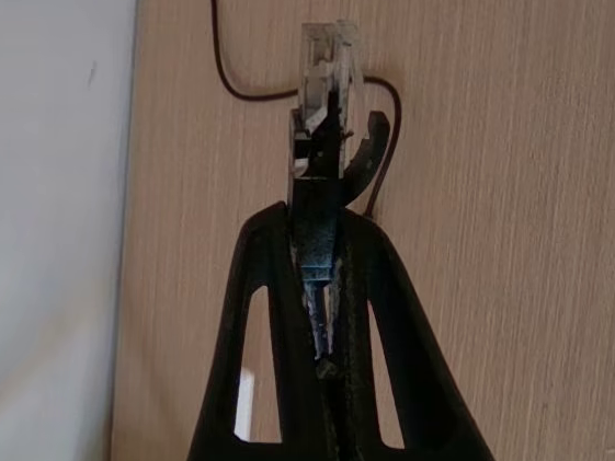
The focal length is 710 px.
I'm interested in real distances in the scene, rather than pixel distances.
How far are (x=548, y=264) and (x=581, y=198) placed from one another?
0.119 feet

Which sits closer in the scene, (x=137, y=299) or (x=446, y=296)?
(x=446, y=296)

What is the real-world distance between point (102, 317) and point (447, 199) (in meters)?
0.244

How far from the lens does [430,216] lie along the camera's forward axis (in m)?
0.411

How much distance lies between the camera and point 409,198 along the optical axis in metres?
0.420

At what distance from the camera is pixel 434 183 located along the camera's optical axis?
0.412 m

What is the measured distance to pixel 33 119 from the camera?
0.430 metres

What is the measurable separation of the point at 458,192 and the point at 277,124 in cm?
13.6

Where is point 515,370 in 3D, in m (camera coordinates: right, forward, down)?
(0.108, 0.380, 0.074)

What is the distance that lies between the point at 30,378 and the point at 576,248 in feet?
1.081

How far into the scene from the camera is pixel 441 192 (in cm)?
40.9

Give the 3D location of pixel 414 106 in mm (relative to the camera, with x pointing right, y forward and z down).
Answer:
(61, 421, -71)

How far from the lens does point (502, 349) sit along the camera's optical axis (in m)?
0.385

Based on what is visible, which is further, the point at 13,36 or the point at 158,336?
the point at 158,336

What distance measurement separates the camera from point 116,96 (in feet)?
1.567

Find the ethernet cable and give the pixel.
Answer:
(380, 82)

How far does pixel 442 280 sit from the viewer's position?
406 mm
